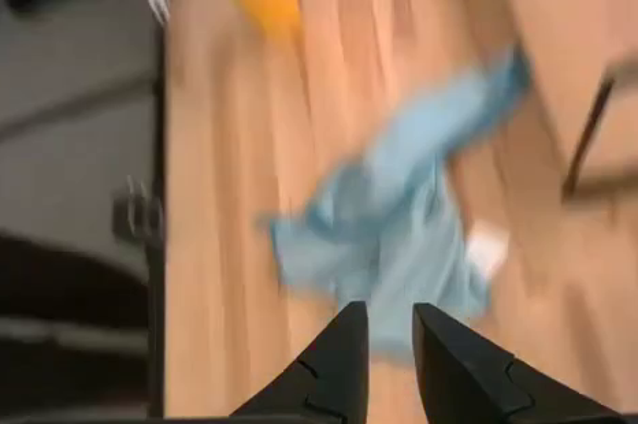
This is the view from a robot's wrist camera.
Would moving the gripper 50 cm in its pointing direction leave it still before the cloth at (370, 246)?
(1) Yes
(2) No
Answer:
2
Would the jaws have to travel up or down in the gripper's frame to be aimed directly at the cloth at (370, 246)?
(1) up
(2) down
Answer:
2
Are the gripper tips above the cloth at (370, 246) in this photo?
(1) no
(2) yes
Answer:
1
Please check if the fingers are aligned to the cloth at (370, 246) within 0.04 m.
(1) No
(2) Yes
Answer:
1
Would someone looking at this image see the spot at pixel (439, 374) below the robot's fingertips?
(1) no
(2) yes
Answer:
2
